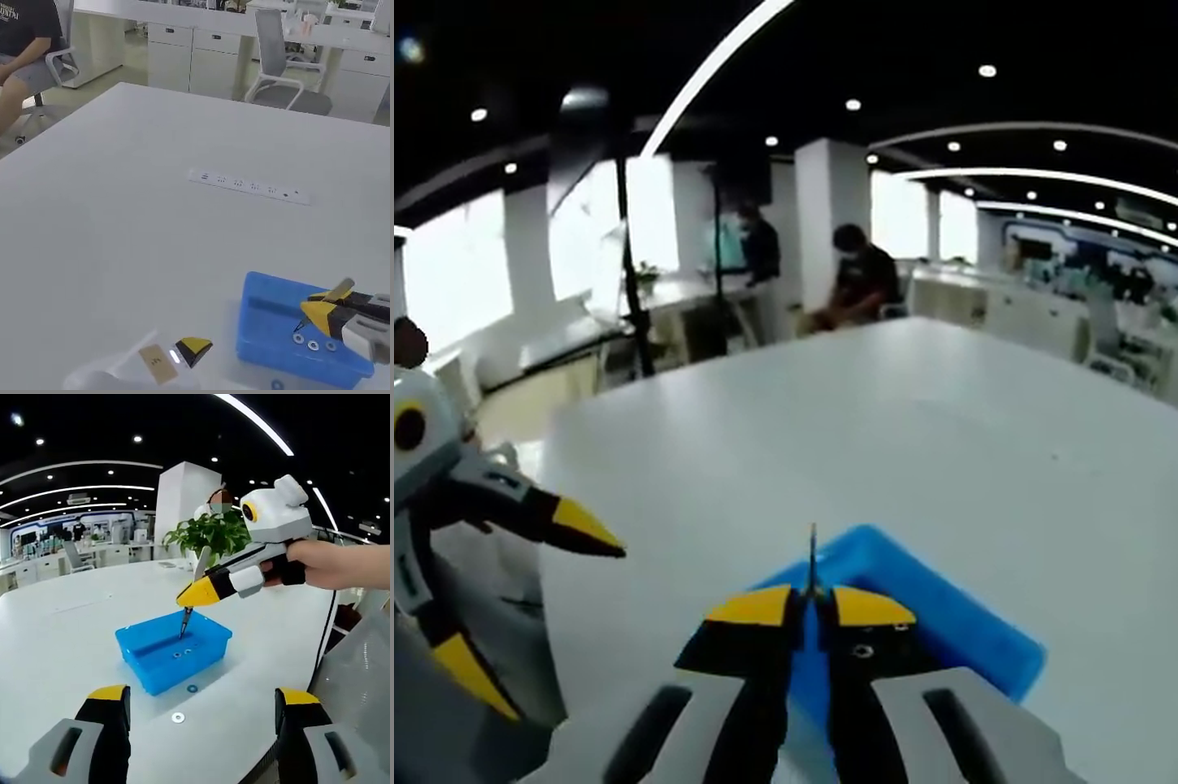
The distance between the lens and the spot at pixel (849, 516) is 31.9 cm.
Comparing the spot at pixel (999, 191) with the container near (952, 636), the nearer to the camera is the container near (952, 636).
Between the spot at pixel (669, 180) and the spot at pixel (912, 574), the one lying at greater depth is the spot at pixel (669, 180).
